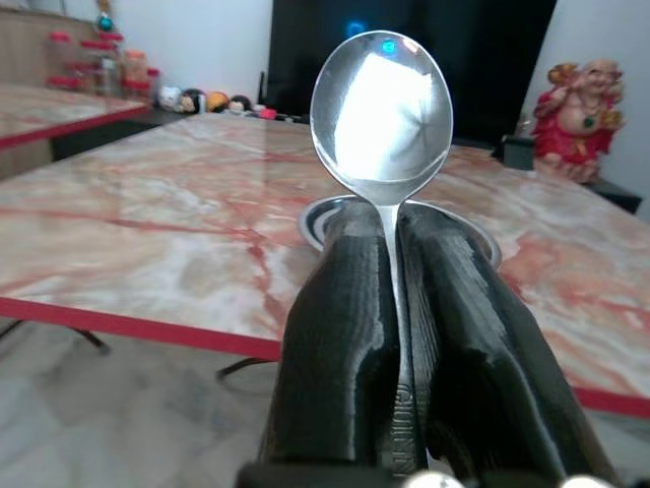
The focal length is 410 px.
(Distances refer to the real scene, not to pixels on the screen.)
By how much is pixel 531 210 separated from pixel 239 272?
473mm

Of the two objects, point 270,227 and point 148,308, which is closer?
point 148,308

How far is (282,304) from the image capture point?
0.321 meters

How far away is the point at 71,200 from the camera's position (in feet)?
1.508

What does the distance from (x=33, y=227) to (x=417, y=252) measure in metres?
0.435

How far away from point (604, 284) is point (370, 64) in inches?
16.74

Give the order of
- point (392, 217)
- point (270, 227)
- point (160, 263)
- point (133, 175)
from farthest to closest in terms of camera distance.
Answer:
point (133, 175) → point (270, 227) → point (160, 263) → point (392, 217)

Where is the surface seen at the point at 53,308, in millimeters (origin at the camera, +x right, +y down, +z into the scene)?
(-191, 51, 289)

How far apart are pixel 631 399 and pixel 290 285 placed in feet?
0.841

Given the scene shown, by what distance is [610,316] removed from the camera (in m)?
0.362

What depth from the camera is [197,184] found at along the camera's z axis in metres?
0.552

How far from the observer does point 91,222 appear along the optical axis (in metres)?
0.419

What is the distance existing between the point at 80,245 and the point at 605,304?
49.1 centimetres

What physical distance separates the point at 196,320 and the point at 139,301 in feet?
0.162

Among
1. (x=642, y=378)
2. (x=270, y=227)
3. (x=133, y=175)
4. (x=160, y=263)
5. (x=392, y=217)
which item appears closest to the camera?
(x=392, y=217)

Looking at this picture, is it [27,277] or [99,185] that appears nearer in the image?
[27,277]

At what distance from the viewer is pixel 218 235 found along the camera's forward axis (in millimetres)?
420

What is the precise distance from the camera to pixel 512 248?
0.476 meters

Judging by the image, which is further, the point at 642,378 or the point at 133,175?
the point at 133,175

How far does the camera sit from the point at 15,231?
38.4 centimetres

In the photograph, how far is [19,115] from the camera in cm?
84.1

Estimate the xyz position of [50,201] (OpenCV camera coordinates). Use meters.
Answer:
(-0.301, -0.038, 0.451)

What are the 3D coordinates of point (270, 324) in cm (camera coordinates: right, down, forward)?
(-3.8, 6.4, 29.6)
